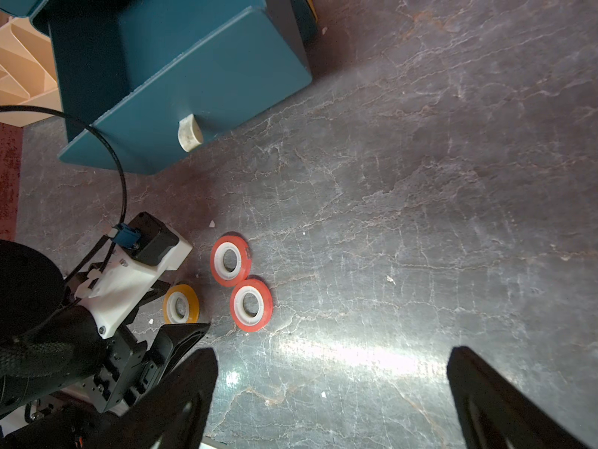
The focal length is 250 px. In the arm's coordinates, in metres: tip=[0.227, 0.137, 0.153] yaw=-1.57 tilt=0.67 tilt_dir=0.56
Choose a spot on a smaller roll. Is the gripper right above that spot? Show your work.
Smaller roll: at (249, 323)
Spot straight below the gripper: (390, 294)
Error right in the picture ≈ -0.152 m
Error up in the picture ≈ -0.040 m
Picture right, in the arm's axes = (cos(yaw), sin(yaw)) = (cos(-1.57), sin(-1.57)) = (0.001, -1.000)
Picture up, in the arm's axes = (-sin(yaw), cos(yaw)) = (1.000, 0.001)
Move = error right × picture right + error up × picture up = -0.152 × (0.001, -1.000) + (-0.040) × (1.000, 0.001) = (-0.040, 0.152) m
New position = tip + move = (0.227, 0.137) + (-0.040, 0.152) = (0.187, 0.289) m
Distance to move = √((-0.040)² + 0.152²) = 0.157 m
Lined up (within 0.02 m)? 0.157 ≥ 0.02, so no
